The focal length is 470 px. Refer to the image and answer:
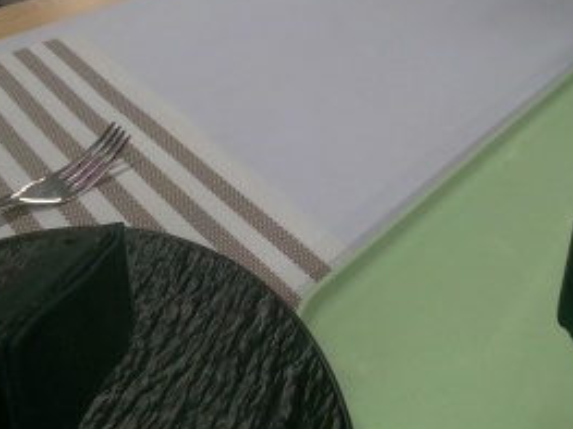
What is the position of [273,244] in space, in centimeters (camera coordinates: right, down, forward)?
(-0.6, 1.5, 23.6)

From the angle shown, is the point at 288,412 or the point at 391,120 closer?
the point at 288,412

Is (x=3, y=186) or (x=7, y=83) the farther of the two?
(x=7, y=83)

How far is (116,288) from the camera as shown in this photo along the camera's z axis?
3.25 inches

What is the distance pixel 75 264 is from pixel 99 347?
1.4 centimetres

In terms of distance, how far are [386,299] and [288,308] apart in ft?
0.173

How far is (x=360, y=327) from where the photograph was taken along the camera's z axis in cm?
20.4

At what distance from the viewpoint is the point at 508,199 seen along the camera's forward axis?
0.857 feet

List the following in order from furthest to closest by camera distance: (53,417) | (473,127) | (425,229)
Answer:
(473,127) > (425,229) > (53,417)

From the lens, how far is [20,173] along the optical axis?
0.856 feet

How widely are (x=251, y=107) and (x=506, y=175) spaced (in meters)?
0.164

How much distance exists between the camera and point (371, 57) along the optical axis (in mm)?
367

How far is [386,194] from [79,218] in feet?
0.537

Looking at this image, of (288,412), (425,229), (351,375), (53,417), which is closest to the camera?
(53,417)

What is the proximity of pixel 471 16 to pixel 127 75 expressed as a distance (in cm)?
30.8

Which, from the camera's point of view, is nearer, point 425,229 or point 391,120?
point 425,229

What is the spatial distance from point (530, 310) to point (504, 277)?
19mm

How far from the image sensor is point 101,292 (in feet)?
0.256

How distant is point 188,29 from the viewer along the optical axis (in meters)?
0.381

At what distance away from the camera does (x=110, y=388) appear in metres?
0.177

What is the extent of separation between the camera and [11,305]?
0.063 meters

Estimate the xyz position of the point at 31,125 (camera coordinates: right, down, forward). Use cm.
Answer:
(-15.6, -5.5, 28.9)

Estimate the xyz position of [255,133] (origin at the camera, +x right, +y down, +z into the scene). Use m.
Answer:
(-0.019, -0.050, 0.295)
